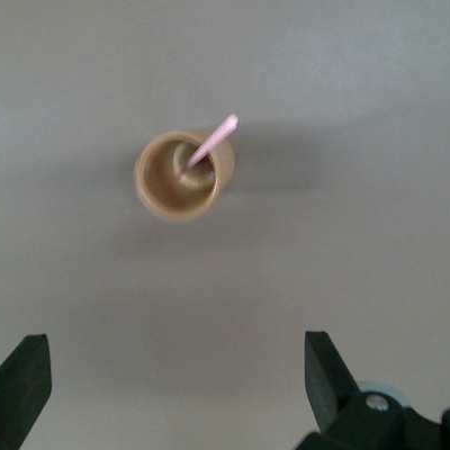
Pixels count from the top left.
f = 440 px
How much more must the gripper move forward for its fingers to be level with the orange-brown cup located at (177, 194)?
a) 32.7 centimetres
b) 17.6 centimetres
a
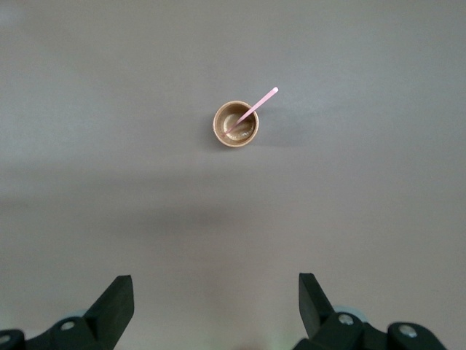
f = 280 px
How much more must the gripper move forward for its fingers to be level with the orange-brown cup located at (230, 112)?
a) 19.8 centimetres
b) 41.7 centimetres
b
